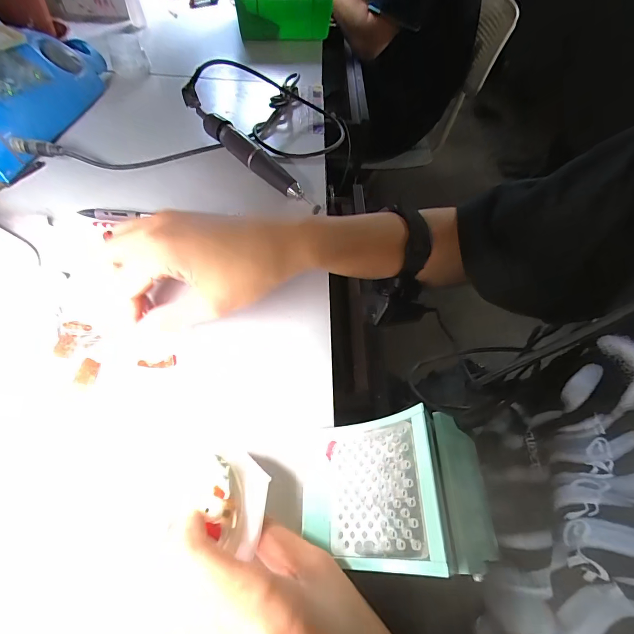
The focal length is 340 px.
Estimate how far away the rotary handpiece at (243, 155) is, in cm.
41.5
